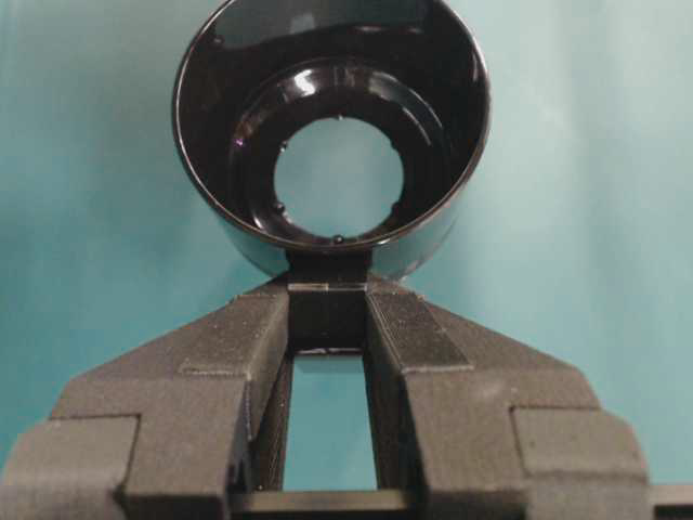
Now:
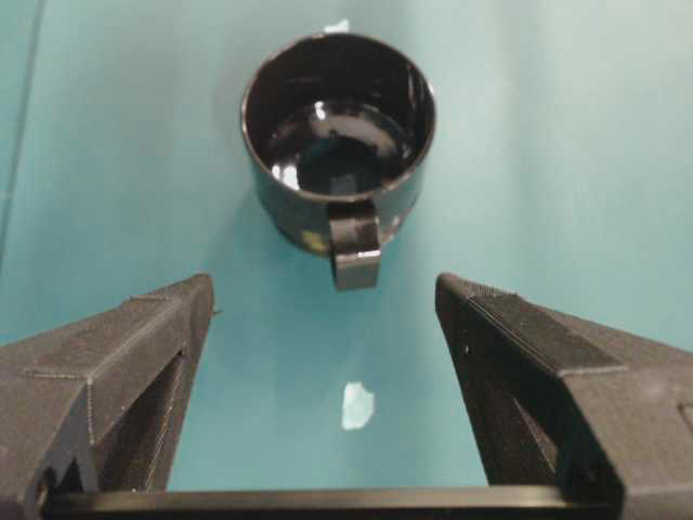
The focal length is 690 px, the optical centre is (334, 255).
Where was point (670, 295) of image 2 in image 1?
out of view
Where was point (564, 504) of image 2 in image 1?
on the gripper
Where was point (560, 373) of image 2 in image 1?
on the gripper
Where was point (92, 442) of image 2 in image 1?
on the gripper
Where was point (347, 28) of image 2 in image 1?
hidden
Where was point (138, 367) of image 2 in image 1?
on the gripper
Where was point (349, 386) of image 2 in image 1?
out of view
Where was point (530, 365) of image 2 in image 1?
on the gripper
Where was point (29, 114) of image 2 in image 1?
out of view
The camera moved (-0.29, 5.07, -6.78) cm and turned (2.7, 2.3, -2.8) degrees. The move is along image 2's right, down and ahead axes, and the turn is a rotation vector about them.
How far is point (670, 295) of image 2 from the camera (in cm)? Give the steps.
Match in image 1: out of view, so can't triangulate
Estimated depth: about 28.3 cm
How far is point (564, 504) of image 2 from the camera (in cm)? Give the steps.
Match in image 1: it moves with the camera, so can't triangulate
Estimated depth: about 8.2 cm
